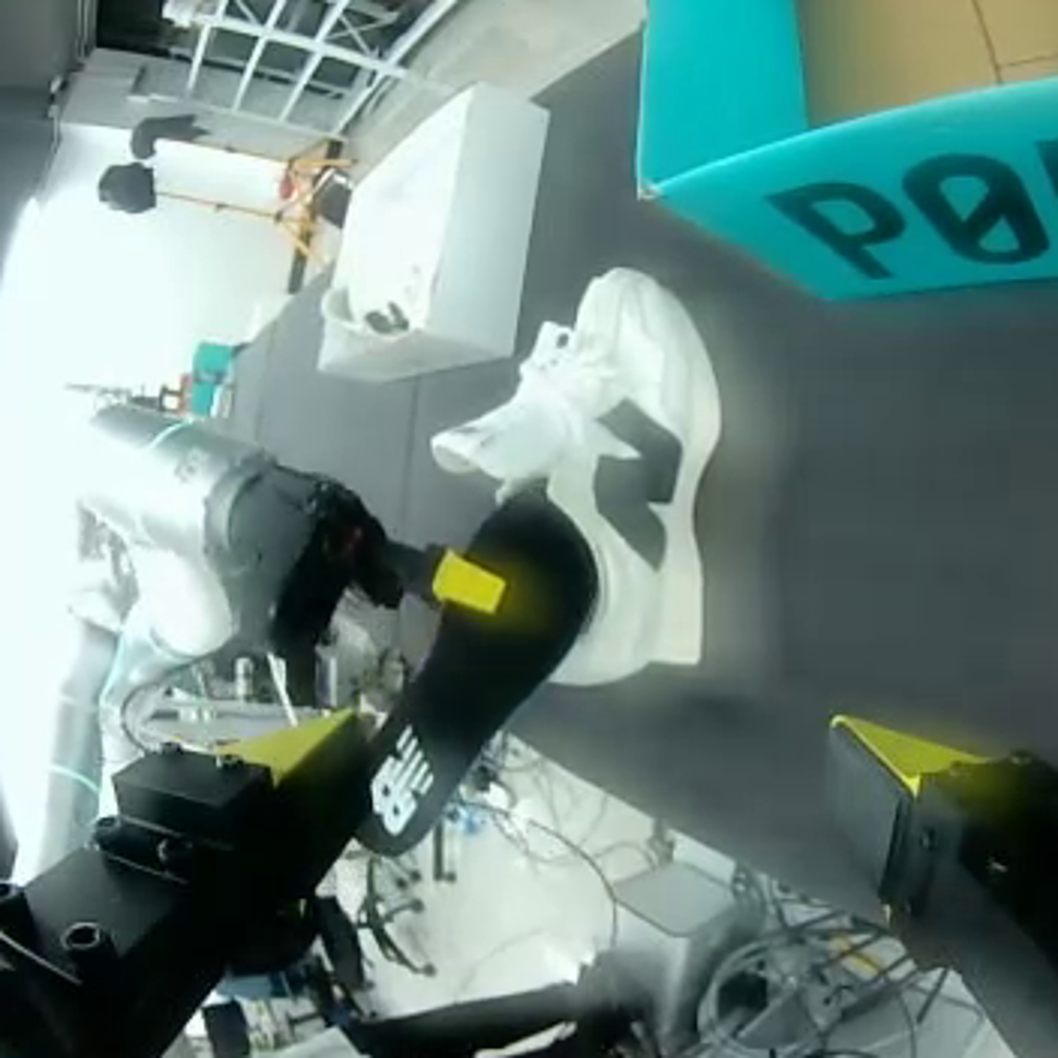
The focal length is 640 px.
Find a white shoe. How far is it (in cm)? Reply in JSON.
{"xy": [608, 422], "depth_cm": 39.9}
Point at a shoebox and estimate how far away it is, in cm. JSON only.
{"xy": [990, 25], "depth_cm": 25.1}
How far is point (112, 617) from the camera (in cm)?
129.5
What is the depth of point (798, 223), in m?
0.261
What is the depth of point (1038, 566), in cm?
25.8
